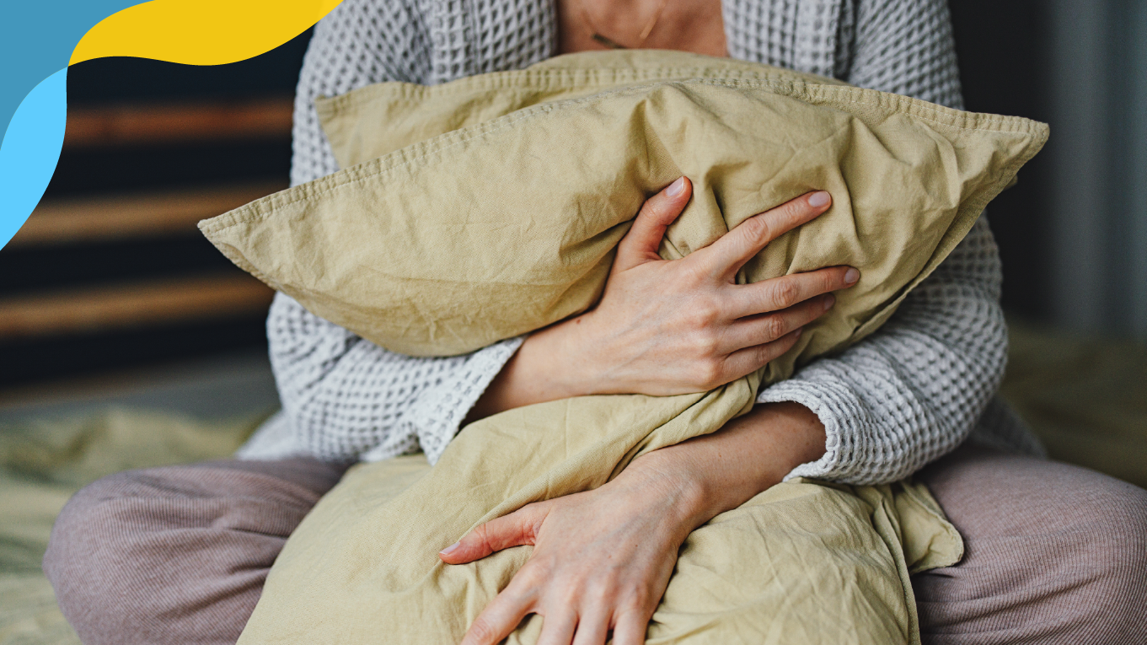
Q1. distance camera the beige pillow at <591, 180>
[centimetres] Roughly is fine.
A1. About 53 cm.

